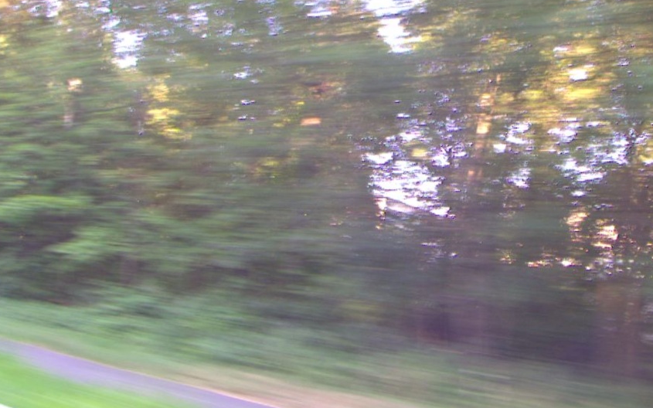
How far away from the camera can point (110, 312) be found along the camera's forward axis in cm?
1592

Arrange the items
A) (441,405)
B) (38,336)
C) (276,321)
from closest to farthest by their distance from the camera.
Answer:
(441,405) < (38,336) < (276,321)

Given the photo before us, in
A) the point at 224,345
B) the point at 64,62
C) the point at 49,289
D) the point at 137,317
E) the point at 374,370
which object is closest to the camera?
the point at 374,370

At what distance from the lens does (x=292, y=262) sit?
20357mm

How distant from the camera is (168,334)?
42.6 ft

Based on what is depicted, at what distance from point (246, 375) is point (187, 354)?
2315 mm

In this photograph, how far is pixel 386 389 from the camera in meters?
10.4

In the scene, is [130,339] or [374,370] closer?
[374,370]

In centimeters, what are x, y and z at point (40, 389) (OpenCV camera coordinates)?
(-274, 175, 769)

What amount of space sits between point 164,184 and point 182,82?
4.53m

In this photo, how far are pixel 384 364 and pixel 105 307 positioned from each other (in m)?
7.56

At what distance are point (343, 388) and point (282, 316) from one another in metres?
5.39

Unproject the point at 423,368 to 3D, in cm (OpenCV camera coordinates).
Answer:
(129, 211, 999)

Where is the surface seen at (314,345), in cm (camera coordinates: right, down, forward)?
(-19, 229, 1284)

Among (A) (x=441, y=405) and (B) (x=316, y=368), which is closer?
(A) (x=441, y=405)

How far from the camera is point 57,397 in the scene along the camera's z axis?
736cm

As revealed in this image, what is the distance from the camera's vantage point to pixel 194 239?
57.3 ft

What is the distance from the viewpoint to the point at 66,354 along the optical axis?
12297 millimetres

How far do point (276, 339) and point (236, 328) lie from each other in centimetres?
252

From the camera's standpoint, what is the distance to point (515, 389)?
10.1 meters

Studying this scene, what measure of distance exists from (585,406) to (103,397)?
5953 mm

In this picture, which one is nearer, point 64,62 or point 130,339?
point 130,339

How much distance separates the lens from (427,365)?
997 centimetres
